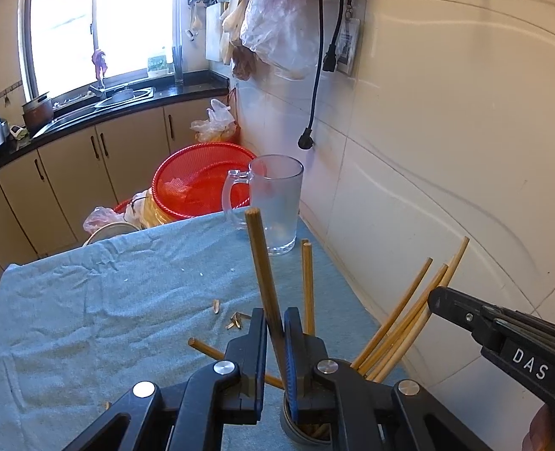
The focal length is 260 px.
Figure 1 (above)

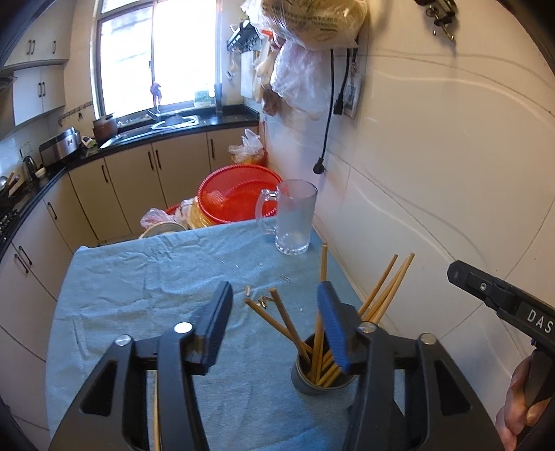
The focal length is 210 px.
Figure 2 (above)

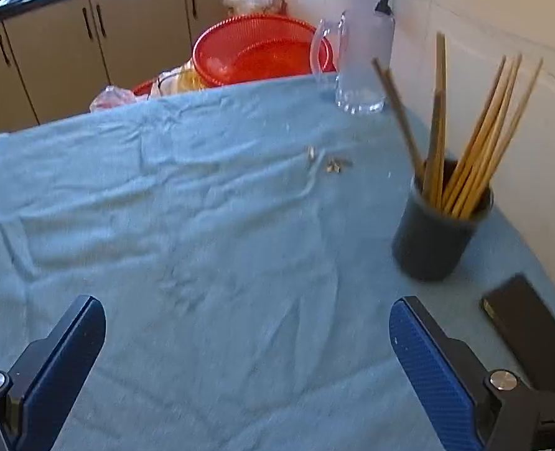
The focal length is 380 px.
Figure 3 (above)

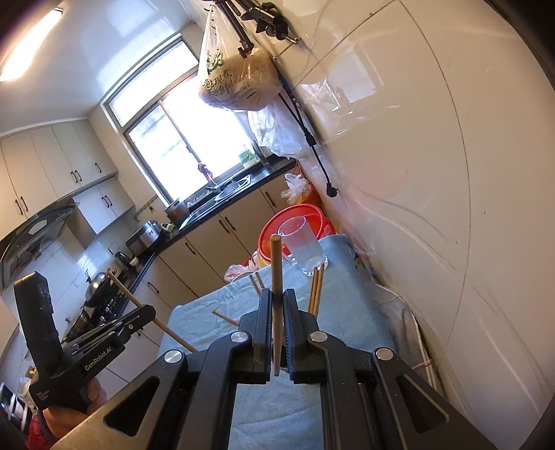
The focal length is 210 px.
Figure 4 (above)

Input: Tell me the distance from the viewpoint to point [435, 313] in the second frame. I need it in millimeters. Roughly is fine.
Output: Roughly 314 mm
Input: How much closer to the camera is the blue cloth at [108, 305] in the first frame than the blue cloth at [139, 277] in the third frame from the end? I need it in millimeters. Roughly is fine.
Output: 62 mm
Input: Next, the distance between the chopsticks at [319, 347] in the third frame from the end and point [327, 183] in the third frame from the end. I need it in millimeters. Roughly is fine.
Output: Roughly 530 mm
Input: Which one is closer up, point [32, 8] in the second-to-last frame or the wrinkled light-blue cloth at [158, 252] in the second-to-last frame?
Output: The wrinkled light-blue cloth at [158, 252] in the second-to-last frame
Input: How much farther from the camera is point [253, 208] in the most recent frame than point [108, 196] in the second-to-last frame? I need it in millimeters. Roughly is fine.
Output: 1164 mm
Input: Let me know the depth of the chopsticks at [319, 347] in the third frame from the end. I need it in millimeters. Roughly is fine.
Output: Roughly 229 mm
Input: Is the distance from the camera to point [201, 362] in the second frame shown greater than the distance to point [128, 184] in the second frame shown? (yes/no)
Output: No
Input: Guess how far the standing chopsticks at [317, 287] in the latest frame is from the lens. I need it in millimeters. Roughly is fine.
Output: Roughly 282 mm
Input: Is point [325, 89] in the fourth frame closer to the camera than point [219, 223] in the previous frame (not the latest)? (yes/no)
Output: Yes
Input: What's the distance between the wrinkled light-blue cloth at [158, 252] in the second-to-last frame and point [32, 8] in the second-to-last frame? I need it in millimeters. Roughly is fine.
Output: Roughly 1325 mm
